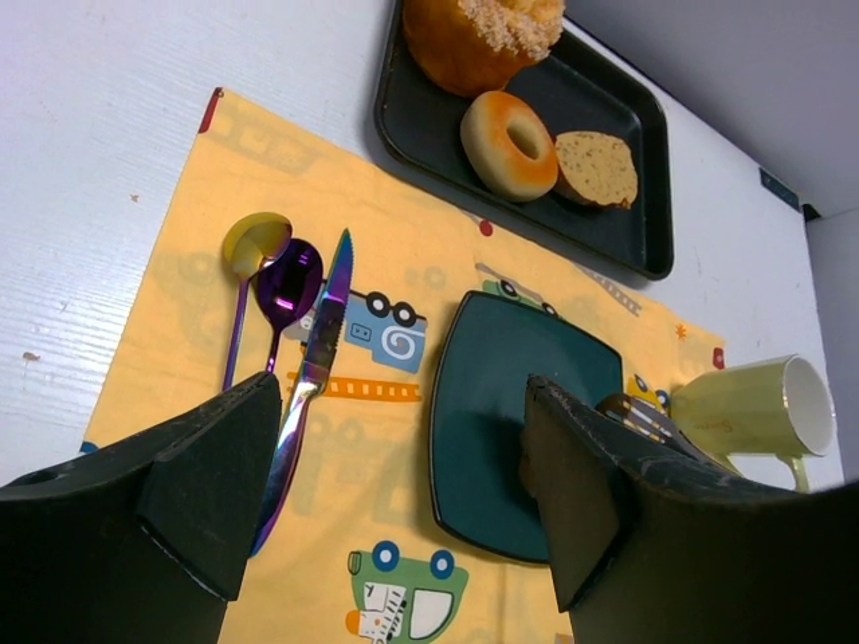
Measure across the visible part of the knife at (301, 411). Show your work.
Real span ≈ 20.1 cm
Edges: (259, 548), (352, 246)
Span in pixels = √((352 − 259)² + (548 − 246)²) = 316 px
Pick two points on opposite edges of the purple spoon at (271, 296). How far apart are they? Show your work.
Real span ≈ 3.4 cm
Edges: (255, 286), (302, 315)
Span in pixels = √((302 − 255)² + (315 − 286)²) = 55 px
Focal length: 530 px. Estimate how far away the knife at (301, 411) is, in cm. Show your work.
Depth = focal length × real span ÷ span in pixels = 530 × 20.1 ÷ 316 = 33.7 cm
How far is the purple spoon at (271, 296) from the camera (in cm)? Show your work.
Depth = focal length × real span ÷ span in pixels = 530 × 3.4 ÷ 55 = 32.8 cm
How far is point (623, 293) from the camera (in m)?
0.515
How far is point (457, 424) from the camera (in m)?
0.358
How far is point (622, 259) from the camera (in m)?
0.497
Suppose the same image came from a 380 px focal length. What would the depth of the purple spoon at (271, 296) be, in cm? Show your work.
Depth = focal length × real span ÷ span in pixels = 380 × 3.4 ÷ 55 = 23.5 cm
